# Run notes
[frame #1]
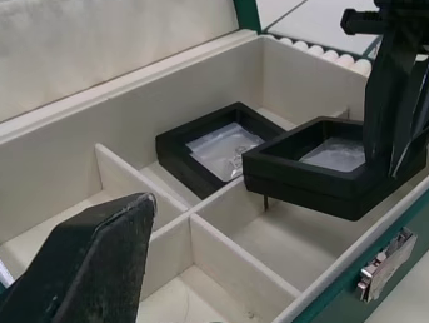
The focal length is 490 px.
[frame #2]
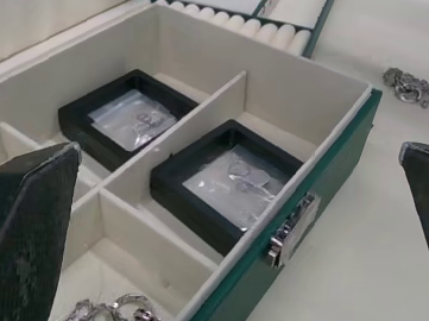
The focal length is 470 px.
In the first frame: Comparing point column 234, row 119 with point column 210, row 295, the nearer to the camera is point column 210, row 295.
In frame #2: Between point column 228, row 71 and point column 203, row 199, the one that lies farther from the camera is point column 228, row 71.
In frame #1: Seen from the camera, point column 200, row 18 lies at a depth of 32.9 cm.
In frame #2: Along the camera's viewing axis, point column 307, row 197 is 20.3 cm out.
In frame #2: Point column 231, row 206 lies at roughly 25.8 cm from the camera.
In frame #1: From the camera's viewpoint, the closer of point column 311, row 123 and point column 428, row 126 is point column 428, row 126.
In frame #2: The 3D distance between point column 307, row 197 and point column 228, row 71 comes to 13.5 cm.
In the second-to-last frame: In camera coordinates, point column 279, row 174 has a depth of 22.4 cm.
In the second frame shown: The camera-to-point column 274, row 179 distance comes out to 27.2 cm.
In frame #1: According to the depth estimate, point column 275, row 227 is 26.5 cm from the camera.
